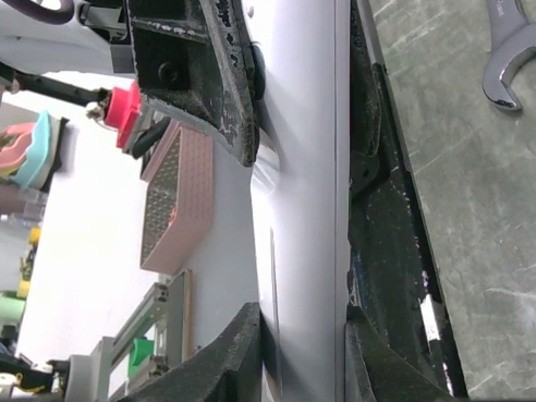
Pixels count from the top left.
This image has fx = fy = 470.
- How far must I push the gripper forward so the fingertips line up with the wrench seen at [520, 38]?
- 19.1 cm
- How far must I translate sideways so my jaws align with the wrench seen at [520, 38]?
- 11.8 cm right
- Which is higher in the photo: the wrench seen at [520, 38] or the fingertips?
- the wrench seen at [520, 38]
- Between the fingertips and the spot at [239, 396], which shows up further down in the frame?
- the spot at [239, 396]
